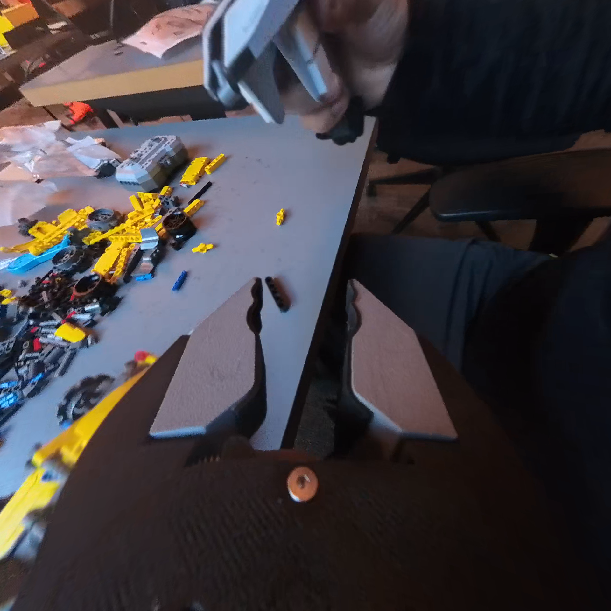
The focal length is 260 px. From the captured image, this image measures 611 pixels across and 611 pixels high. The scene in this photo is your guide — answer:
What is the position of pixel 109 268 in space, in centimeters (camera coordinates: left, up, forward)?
(21.9, 4.2, 28.7)

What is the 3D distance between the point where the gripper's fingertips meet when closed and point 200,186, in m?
0.292

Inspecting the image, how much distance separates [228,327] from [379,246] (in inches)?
11.90

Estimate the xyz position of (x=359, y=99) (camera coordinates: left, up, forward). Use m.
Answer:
(-0.045, 0.173, 0.215)

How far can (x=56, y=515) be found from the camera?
0.049 m

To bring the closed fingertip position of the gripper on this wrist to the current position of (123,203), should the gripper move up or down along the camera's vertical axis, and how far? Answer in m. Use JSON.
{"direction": "up", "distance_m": 0.133}

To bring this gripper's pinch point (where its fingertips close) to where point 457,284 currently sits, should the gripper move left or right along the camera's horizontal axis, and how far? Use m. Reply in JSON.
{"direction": "right", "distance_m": 0.174}

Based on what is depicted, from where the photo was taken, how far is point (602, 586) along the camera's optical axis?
11.0cm

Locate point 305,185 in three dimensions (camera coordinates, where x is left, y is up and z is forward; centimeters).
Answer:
(0.1, 14.6, 31.2)

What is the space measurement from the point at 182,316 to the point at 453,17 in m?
0.327

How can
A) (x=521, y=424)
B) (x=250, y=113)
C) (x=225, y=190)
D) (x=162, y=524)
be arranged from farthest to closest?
(x=250, y=113) → (x=225, y=190) → (x=521, y=424) → (x=162, y=524)

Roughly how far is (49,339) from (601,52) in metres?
0.539

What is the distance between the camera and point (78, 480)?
5.4cm

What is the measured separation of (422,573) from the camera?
0.130 feet

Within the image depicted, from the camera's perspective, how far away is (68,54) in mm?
1444

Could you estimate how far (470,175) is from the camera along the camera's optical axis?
0.316m

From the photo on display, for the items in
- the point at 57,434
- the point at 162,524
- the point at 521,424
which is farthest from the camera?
the point at 57,434

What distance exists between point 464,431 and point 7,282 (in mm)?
494

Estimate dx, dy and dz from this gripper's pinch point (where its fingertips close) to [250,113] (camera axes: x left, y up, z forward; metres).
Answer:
(0.105, 0.355, 0.341)

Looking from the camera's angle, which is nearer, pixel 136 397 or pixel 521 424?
pixel 136 397

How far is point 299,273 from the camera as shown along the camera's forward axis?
0.791 feet

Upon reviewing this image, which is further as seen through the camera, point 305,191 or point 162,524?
point 305,191

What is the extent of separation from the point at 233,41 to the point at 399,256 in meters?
0.276

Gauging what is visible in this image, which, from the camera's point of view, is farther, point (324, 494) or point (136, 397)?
point (136, 397)

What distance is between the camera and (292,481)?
51mm

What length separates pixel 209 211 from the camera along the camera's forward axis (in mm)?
321

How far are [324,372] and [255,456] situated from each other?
0.772 m
